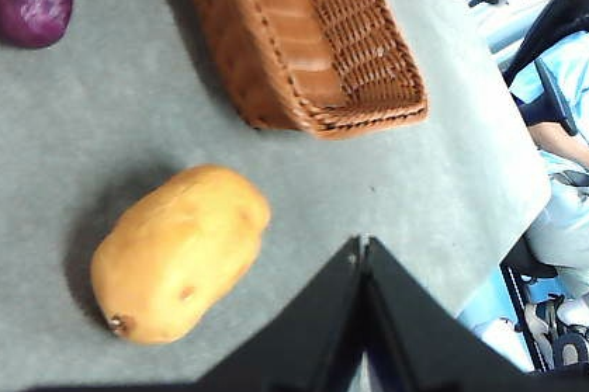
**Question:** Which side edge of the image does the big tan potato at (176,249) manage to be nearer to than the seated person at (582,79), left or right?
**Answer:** left

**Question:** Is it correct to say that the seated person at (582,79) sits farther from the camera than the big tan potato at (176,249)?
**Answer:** yes

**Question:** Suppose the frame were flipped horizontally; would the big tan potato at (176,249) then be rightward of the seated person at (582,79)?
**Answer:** yes

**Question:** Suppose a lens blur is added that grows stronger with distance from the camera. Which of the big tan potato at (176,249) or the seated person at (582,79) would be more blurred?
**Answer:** the seated person

